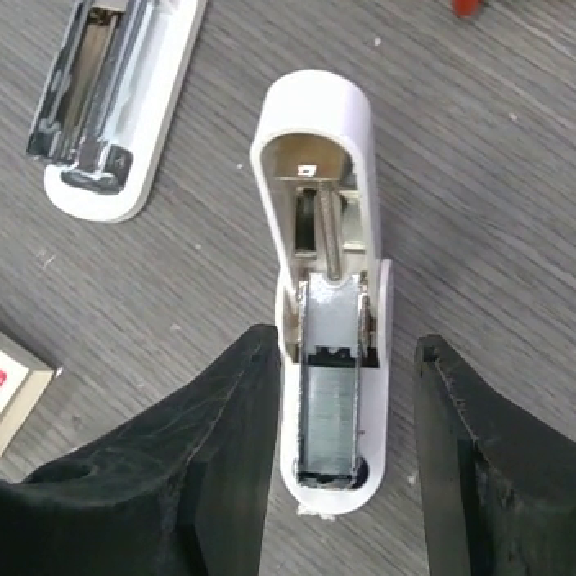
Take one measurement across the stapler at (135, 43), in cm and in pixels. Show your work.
Real size: about 3.2 cm
Edge pixels: (70, 24), (189, 59)
Size in the image = sqrt((189 - 70)^2 + (59 - 24)^2) = 124 px
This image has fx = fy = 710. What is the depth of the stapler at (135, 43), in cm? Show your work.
Distance = focal length * real size / size in the image = 710 * 3.2 / 124 = 18.3 cm
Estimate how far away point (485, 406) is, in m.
0.101
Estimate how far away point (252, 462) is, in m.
0.112
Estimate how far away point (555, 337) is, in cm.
18.9
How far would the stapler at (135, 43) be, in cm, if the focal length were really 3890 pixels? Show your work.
Distance = focal length * real size / size in the image = 3890 * 3.2 / 124 = 100.4 cm
